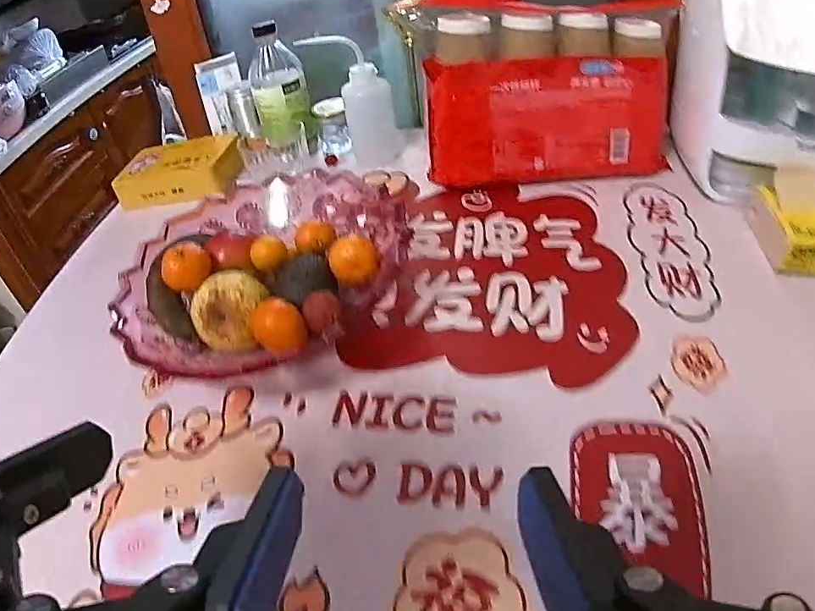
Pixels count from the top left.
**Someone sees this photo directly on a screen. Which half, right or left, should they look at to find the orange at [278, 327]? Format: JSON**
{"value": "left"}

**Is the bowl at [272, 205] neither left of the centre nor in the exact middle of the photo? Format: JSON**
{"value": "no"}

